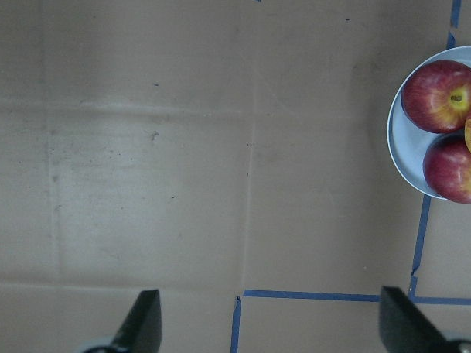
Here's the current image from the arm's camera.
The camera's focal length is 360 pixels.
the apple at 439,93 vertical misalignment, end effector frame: Up: 11.0 cm.
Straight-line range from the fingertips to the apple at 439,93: 31.2 cm.
